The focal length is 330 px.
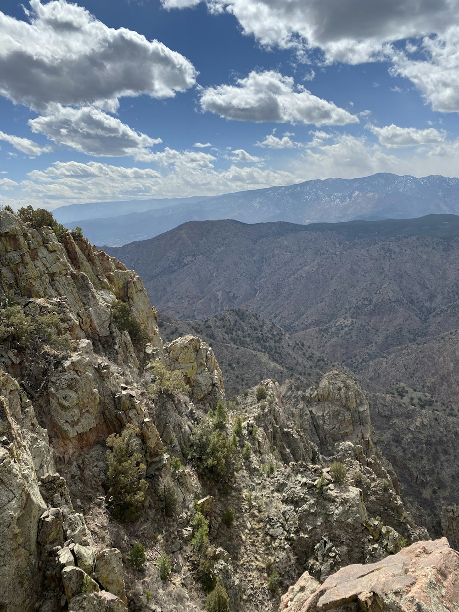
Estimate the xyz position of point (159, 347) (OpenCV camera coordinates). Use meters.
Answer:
(-7.30, 4.31, 34.88)

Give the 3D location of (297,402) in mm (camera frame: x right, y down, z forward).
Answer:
(13515, 19333, 66750)

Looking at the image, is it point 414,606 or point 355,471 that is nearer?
point 414,606

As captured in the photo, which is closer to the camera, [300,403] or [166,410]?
[166,410]

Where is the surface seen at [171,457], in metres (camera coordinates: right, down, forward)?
(-3.68, 9.58, 21.20)

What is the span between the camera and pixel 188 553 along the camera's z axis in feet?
52.7

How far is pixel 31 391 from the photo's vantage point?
16391 mm

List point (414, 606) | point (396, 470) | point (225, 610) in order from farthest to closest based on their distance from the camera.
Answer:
1. point (396, 470)
2. point (225, 610)
3. point (414, 606)

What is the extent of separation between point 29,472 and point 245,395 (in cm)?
5256

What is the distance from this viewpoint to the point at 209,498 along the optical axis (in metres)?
19.9

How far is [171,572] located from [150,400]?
9886 mm

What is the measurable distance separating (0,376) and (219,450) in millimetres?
14576

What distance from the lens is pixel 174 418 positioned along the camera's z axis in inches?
928

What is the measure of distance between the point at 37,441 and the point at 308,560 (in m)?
16.1

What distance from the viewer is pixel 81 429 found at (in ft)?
55.4

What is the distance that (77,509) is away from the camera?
46.9ft

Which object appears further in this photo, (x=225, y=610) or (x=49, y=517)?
(x=225, y=610)

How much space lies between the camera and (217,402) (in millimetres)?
31312

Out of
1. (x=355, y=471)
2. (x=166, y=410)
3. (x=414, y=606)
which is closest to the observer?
(x=414, y=606)

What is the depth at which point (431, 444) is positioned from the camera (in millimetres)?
70125

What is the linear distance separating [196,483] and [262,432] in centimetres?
1459

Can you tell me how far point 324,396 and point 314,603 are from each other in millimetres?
56279

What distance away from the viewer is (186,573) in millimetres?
15133
